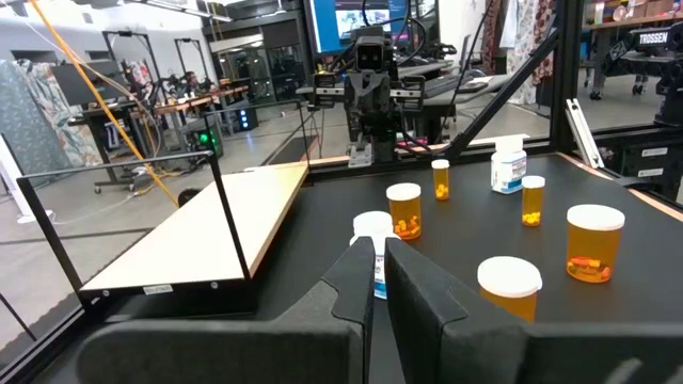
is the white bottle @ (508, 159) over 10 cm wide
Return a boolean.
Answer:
false
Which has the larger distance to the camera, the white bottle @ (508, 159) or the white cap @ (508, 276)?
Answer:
the white bottle
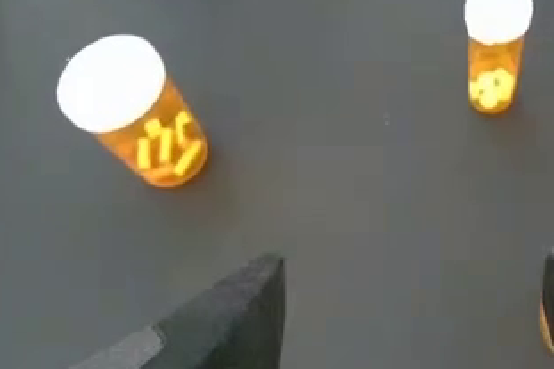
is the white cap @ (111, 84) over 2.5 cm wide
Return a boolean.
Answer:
true
